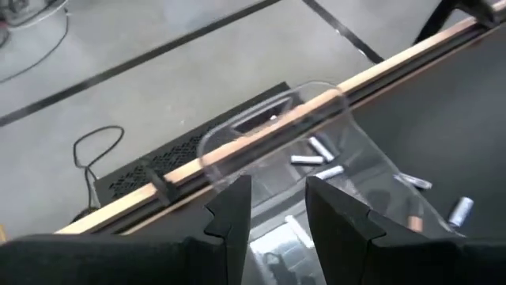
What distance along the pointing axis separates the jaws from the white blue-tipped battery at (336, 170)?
8.3 in

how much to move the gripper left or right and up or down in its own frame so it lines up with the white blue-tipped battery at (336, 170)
Right by 3.8 in, then down by 3.7 in

